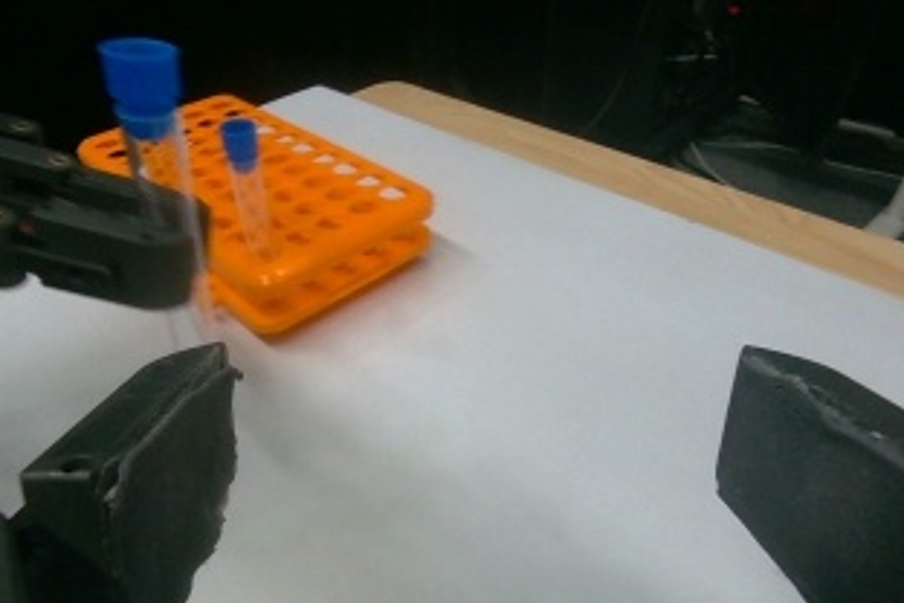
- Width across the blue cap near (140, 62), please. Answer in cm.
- It measures about 1.7 cm.
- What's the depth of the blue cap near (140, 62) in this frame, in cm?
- I'd estimate 15.0 cm.
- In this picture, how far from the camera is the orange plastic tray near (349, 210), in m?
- Roughly 0.349 m from the viewpoint.
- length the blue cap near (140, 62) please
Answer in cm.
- Probably 2.4 cm.
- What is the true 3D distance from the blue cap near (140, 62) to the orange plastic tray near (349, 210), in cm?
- It comes to 20.1 cm.
